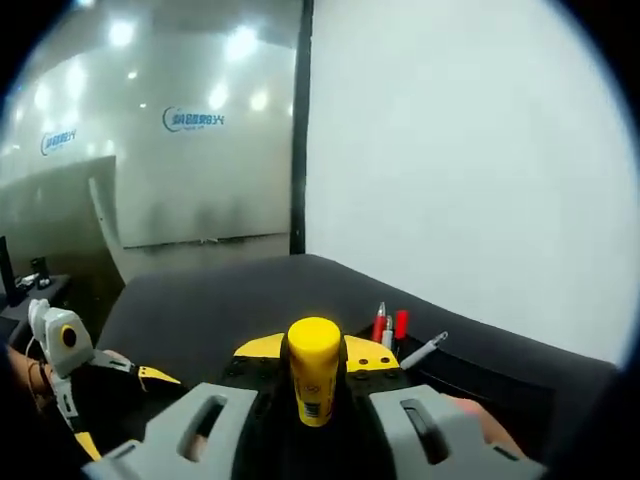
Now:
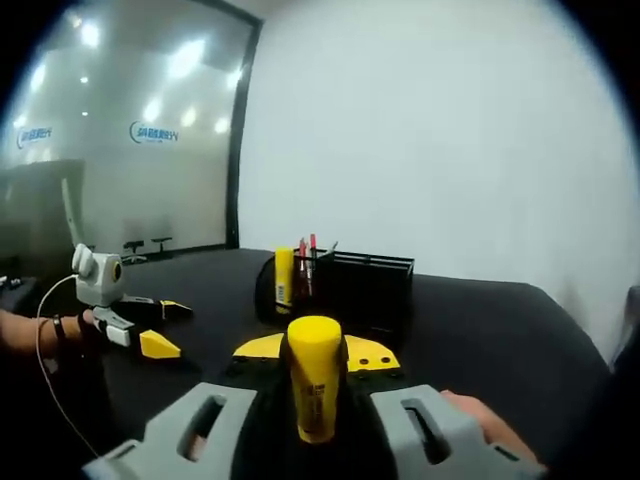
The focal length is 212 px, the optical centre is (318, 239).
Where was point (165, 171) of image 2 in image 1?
[210, 161]
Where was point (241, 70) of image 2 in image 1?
[299, 42]
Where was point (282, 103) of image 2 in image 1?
[353, 72]
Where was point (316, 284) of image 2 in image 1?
hidden
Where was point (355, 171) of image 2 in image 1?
[465, 168]
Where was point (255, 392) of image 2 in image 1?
on the gripper
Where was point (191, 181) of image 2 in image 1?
[244, 171]
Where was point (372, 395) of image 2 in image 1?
on the gripper
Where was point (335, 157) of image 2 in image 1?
[434, 143]
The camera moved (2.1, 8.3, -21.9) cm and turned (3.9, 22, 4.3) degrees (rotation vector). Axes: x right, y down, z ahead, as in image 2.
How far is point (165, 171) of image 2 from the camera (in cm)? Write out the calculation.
Match in image 1: (210, 161)
Lens distortion: too large to triangulate
Depth: about 69.8 cm
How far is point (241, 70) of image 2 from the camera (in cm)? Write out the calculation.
Match in image 1: (299, 42)
Lens distortion: too large to triangulate
Depth: about 87.4 cm
